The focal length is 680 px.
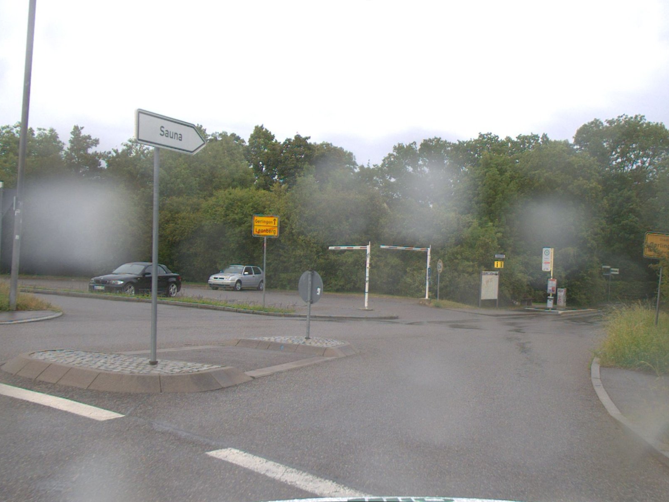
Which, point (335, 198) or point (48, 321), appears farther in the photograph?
point (335, 198)

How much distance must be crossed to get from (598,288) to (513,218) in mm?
9992

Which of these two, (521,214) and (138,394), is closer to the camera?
(138,394)

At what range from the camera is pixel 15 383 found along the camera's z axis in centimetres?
691

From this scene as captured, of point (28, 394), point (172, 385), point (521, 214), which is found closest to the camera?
point (28, 394)

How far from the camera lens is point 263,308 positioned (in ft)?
71.6

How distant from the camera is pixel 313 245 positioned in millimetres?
41788

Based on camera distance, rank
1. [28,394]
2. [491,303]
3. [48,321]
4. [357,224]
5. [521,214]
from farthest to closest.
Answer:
[521,214]
[357,224]
[491,303]
[48,321]
[28,394]

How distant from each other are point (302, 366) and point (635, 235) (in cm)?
7050

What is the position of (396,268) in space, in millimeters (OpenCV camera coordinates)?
(3739, 993, 40873)

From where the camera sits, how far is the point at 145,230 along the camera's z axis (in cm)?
4552

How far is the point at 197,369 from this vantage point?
741 cm

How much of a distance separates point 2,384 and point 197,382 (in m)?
1.87

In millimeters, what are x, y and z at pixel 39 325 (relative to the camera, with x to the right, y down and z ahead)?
(-5441, 1317, 12761)

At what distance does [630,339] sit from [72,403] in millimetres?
10016

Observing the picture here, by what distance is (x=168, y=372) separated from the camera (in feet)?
23.8

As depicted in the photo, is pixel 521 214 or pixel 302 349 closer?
pixel 302 349

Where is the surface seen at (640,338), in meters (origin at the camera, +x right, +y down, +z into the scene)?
(5.69, 1.54, 12.31)

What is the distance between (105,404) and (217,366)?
66.0 inches

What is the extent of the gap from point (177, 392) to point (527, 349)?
9.24 m

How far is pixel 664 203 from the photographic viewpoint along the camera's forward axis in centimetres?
7186

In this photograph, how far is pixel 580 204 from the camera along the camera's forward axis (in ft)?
192

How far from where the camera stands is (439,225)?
133ft
